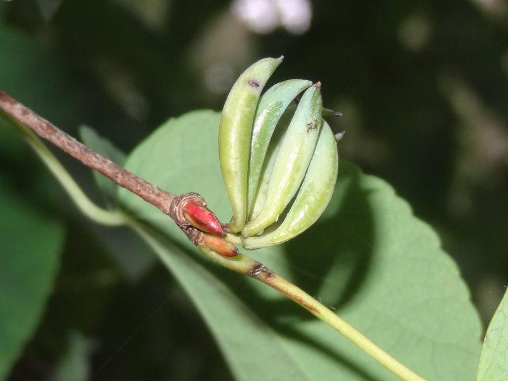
- How far away from the viewer does the curved green seed pod located at <241, 134> sit?
- 9.1 cm
- Distance between the cluster of seed pods located at <275, 156> and the curved green seed pod located at <241, 134> please
- 0.8 cm
- At what distance from the camera does the spot at <245, 115> appear?
- 9.1 cm
